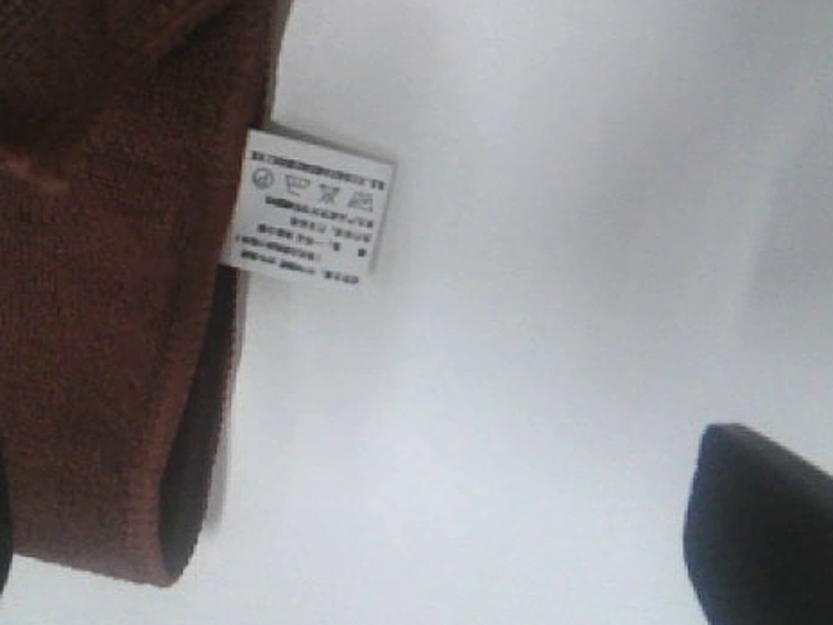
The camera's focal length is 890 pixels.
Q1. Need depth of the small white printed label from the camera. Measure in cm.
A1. Roughly 16.0 cm.

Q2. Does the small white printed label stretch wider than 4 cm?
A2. Nope.

